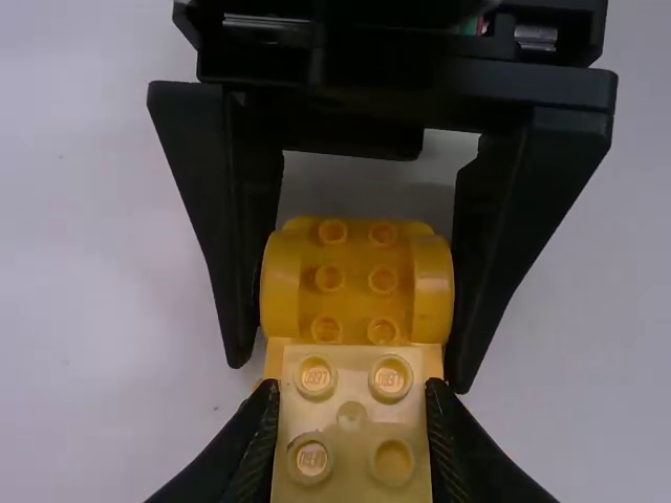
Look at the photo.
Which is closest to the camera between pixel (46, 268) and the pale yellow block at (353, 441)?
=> The pale yellow block at (353, 441).
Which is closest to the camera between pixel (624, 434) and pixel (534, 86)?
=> Pixel (534, 86).
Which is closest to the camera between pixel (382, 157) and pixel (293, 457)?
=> Pixel (293, 457).
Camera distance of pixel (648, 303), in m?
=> 0.147 meters.
